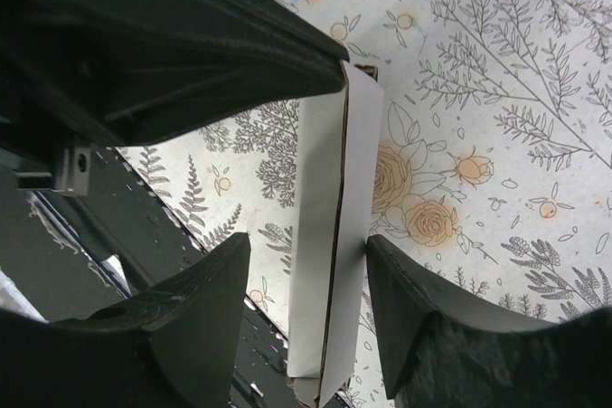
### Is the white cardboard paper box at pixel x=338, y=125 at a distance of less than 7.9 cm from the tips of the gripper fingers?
yes

